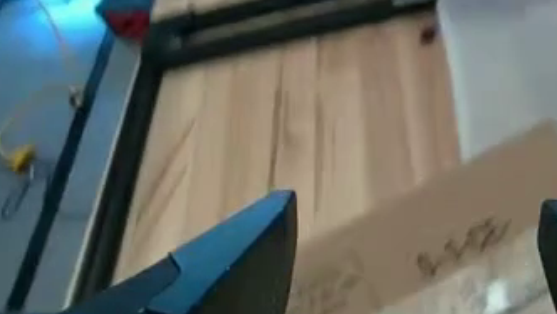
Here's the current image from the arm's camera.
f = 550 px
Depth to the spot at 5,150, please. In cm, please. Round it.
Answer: The spot at 5,150 is at a depth of 231 cm.
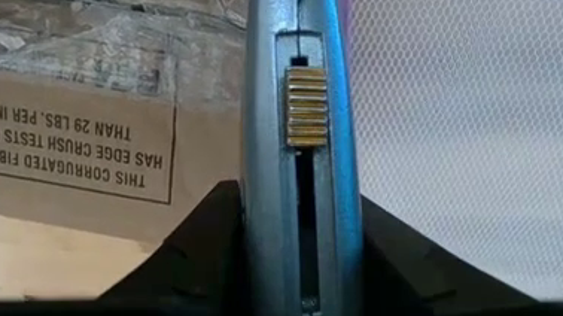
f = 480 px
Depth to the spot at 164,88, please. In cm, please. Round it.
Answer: The spot at 164,88 is at a depth of 14 cm.
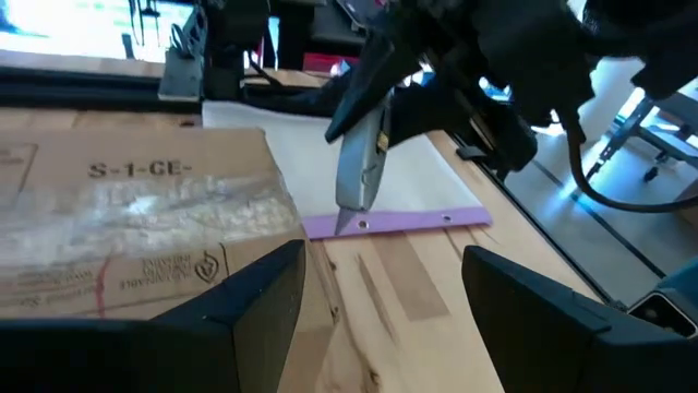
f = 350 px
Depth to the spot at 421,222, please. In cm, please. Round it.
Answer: The spot at 421,222 is at a depth of 41 cm.
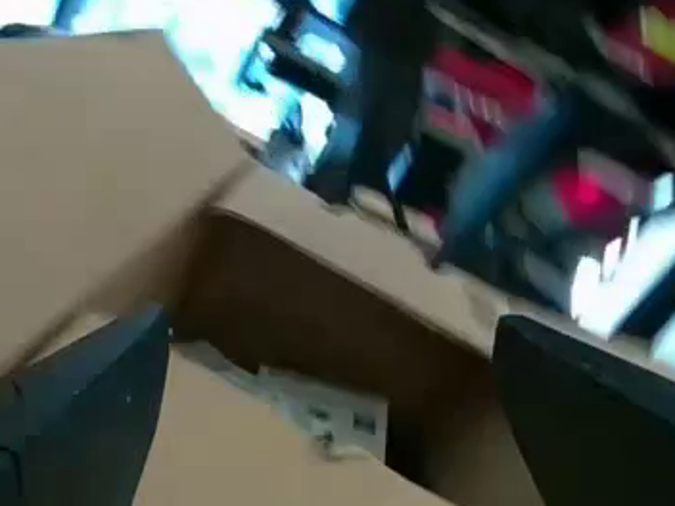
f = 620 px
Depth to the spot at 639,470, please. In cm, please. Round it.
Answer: The spot at 639,470 is at a depth of 7 cm.
